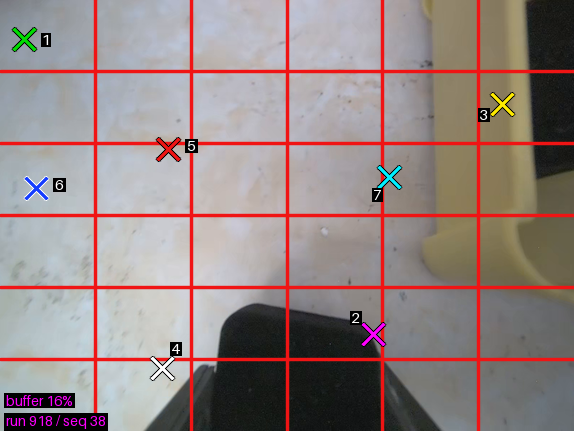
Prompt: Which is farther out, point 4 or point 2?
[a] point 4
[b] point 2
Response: [a]

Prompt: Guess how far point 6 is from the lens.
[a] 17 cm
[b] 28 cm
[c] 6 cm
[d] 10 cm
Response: [a]

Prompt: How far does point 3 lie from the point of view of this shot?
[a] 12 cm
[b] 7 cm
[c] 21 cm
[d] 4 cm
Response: [b]

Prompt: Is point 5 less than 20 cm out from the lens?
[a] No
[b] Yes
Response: [b]

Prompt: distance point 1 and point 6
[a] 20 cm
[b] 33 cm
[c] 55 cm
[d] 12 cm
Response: [d]

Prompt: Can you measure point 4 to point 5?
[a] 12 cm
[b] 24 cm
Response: [a]

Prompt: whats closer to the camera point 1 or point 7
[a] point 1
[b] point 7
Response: [b]

